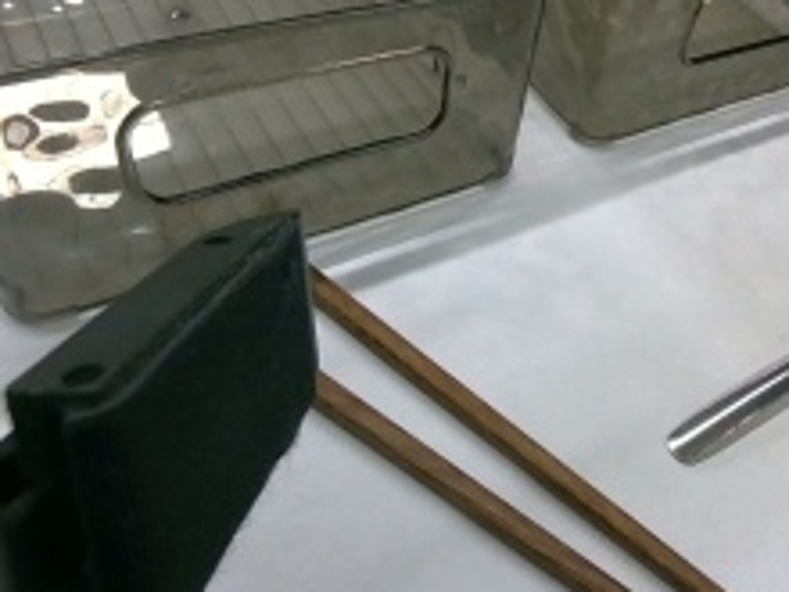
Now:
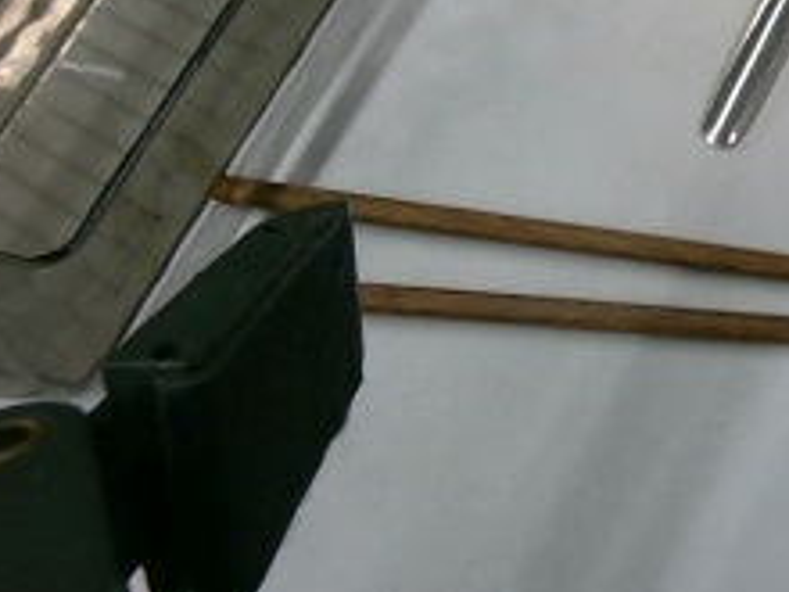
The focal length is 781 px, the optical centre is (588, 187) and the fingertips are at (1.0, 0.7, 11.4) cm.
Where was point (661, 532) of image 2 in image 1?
out of view
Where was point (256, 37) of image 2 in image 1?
[375, 179]
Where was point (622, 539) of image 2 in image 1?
out of view
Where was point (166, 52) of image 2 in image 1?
[303, 148]
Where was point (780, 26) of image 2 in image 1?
[762, 399]
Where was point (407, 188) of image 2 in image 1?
[418, 339]
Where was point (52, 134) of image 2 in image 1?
[207, 140]
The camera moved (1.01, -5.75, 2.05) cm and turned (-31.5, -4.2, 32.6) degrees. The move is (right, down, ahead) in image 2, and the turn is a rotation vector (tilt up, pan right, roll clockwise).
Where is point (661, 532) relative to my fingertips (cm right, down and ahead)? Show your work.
Same point in image 1: out of view, so can't triangulate
Depth ~ 16.2 cm
Right of the camera = (x - centre x) * depth / focal length = (661 - 588) * 16.2 / 781 = 1.5 cm
Down from the camera = (y - centre y) * depth / focal length = (532 - 187) * 16.2 / 781 = 7.2 cm
From the fingertips = (right, down, depth) - fingertips = (1.5, 7.2, 16.2) - (1.0, 0.7, 11.4) = (0.5, 6.5, 4.8) cm
Is that point where the fingertips would close? no
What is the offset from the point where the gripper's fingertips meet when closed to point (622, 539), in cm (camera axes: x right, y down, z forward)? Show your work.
Same point in image 1: out of view, so can't triangulate
Depth ~ 16.3 cm
Right of the camera = (x - centre x) * depth / focal length = (622 - 588) * 16.3 / 781 = 0.7 cm
Down from the camera = (y - centre y) * depth / focal length = (539 - 187) * 16.3 / 781 = 7.3 cm
From the fingertips = (right, down, depth) - fingertips = (0.7, 7.3, 16.3) - (1.0, 0.7, 11.4) = (-0.3, 6.6, 4.9) cm
Is that point where the fingertips would close? no
